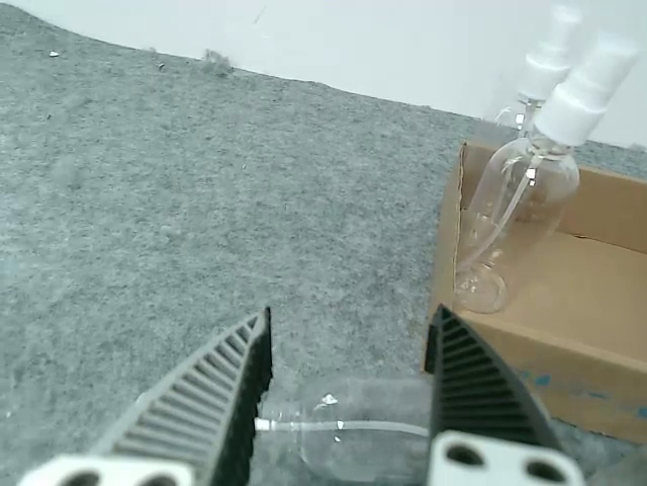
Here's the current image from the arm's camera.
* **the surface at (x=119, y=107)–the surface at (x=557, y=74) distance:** 0.334 m.
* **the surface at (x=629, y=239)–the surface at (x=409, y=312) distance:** 0.176 m.
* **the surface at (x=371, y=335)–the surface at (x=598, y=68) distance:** 0.159 m.
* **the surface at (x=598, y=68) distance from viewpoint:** 0.178 m.
